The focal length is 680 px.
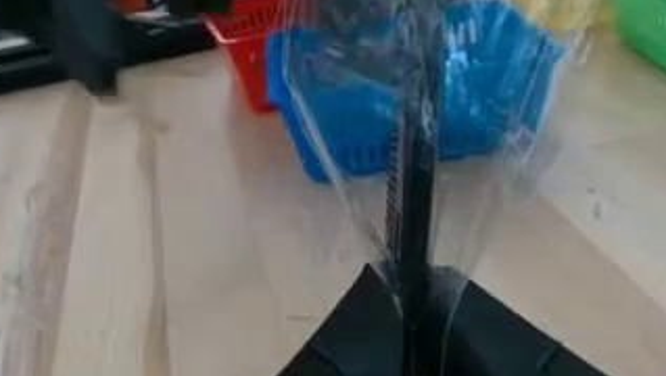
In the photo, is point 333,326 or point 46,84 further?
point 46,84

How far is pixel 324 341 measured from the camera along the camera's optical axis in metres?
0.078

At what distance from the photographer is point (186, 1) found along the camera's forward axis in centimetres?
20.7

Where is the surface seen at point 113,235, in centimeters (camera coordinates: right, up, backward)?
(-11.5, -2.5, -36.0)

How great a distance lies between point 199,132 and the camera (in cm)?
45.6

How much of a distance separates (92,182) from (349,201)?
167mm

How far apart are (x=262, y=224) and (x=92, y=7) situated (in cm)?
22.0

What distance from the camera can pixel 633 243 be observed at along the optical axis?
0.963 feet

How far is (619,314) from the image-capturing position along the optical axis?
25.9 centimetres

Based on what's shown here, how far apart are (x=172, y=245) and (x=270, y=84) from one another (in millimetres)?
98

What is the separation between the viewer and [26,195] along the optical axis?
41.2cm

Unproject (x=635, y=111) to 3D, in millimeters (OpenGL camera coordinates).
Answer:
(177, 45, -395)

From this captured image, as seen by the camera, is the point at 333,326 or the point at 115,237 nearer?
the point at 333,326

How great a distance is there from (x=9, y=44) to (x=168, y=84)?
19.0cm

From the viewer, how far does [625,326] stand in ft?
0.831

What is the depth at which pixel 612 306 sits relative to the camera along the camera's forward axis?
0.263 meters

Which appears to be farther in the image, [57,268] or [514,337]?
[57,268]

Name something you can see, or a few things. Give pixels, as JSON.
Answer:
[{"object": "clear plastic bag", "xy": [397, 26]}]
